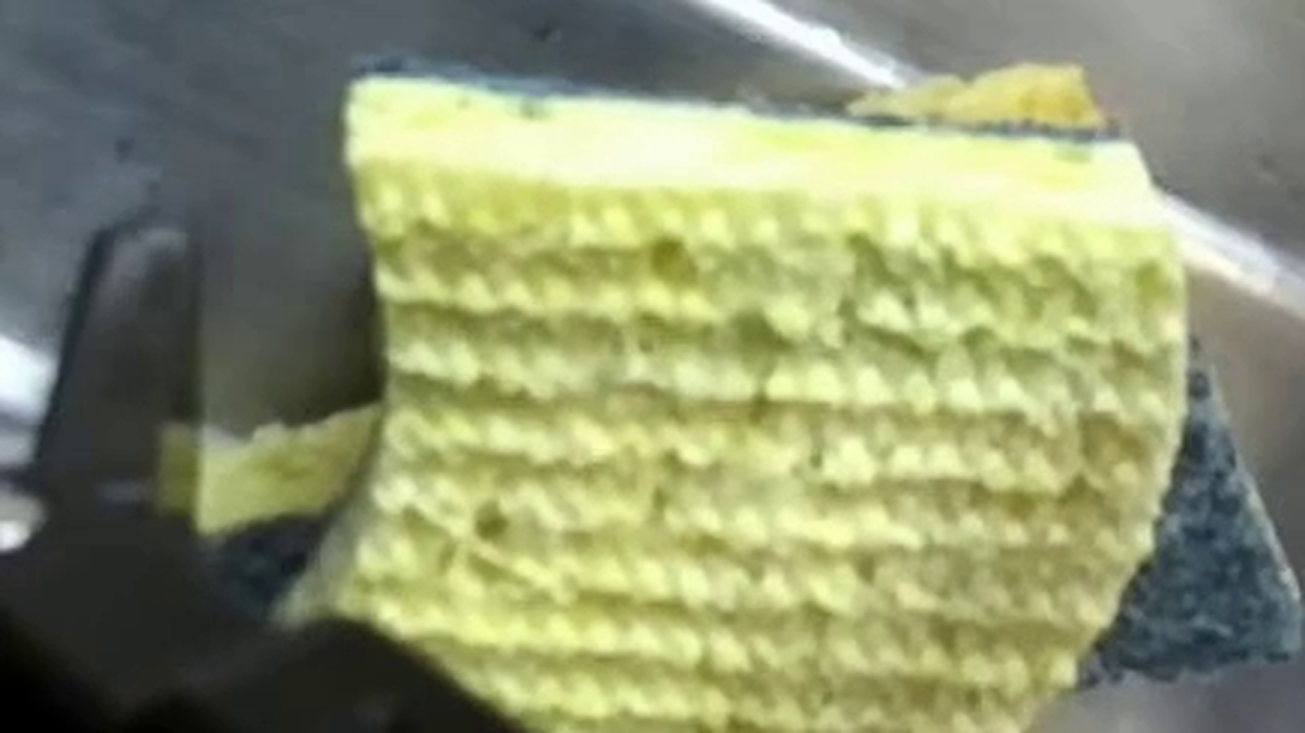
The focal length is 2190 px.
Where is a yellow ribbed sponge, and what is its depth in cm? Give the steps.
Location: (755, 504)
Edges: (374, 443), (1170, 454)
Apparent size = √((1170 − 374)² + (454 − 443)²) = 796 px
Physical size ≈ 6.6 cm
Distance = focal length × physical size ÷ apparent size = 2190 × 6.6 ÷ 796 = 18.2 cm
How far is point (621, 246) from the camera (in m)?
0.176
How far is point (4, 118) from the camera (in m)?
0.221
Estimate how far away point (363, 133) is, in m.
0.179
